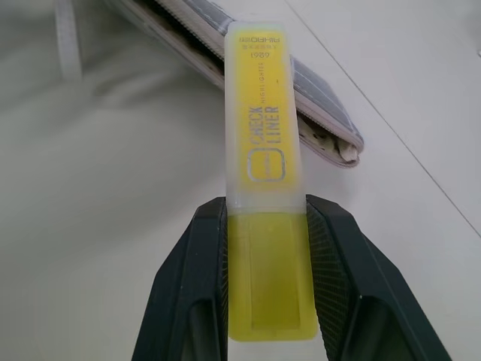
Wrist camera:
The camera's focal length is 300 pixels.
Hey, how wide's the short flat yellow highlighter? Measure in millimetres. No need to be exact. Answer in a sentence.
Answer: Measured across, the short flat yellow highlighter comes to 23 millimeters.
